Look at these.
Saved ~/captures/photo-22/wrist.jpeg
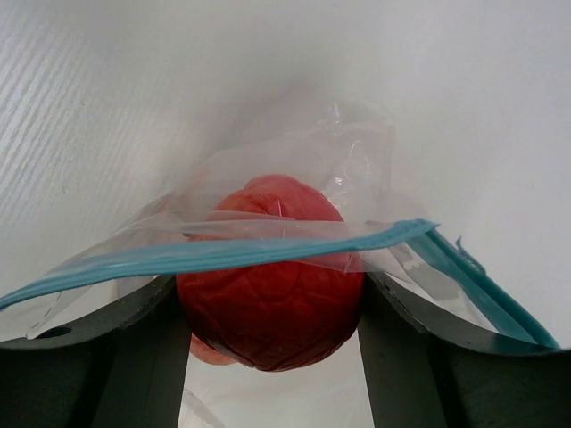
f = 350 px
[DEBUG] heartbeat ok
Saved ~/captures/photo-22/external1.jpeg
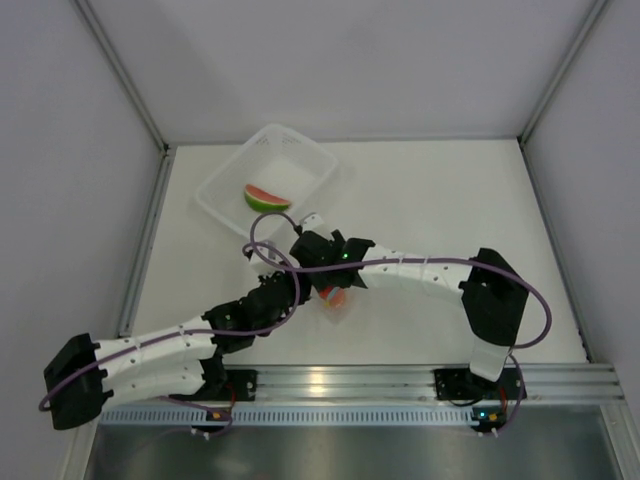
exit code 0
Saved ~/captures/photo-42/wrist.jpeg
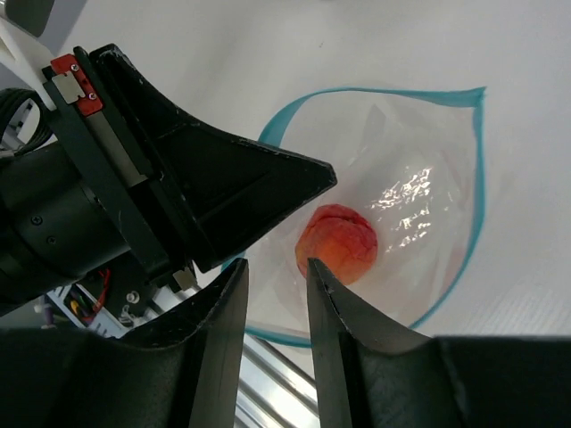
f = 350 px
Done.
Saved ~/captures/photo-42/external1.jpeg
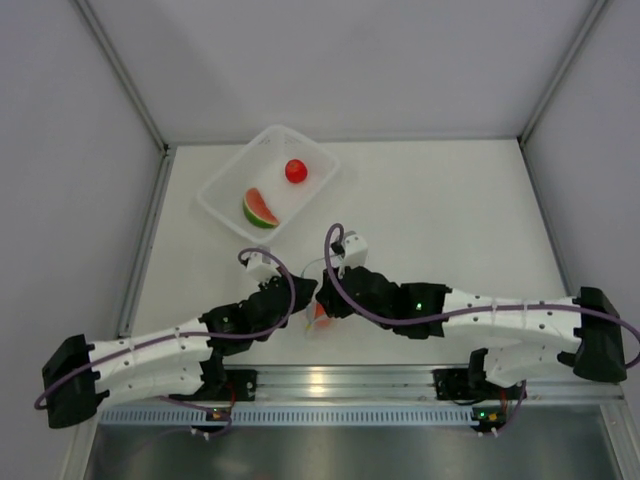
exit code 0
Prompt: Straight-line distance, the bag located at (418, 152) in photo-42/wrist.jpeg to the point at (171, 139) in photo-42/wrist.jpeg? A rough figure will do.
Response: 226 mm

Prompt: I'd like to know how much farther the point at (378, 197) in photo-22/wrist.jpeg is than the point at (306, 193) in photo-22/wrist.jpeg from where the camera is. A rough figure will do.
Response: 120 mm

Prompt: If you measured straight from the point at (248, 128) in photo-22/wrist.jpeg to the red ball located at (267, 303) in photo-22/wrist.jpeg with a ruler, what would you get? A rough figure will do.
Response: 140 mm

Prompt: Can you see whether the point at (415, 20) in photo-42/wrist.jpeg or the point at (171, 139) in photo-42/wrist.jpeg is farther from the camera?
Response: The point at (415, 20) in photo-42/wrist.jpeg

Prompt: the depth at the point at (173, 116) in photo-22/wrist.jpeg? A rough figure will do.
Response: 203 mm

